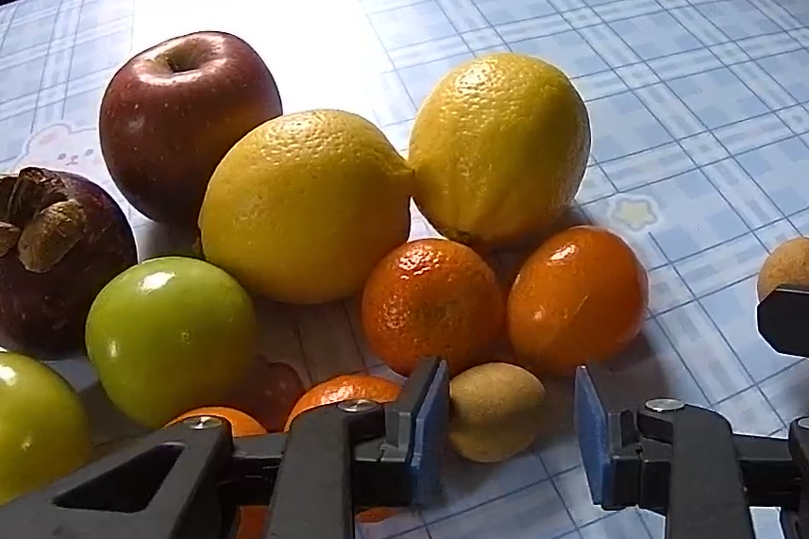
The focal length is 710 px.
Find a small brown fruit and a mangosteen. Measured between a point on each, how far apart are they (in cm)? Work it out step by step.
Small brown fruit: pixel (497, 411), depth ≈ 16.4 cm
Mangosteen: pixel (42, 262), depth ≈ 15.7 cm
Offset across the image ≈ 12.5 cm
Depth offset = 16.4 - 15.7 = 0.7 cm
Distance = √(offset across the image² + depth offset²) = √(12.5² + 0.7²) = 12.5 cm
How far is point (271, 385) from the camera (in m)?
0.190
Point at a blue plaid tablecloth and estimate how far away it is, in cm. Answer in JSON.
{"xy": [712, 41], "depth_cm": 31.7}
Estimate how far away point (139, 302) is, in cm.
15.8
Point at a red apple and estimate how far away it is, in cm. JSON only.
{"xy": [190, 123], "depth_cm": 19.6}
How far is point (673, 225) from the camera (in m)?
0.237
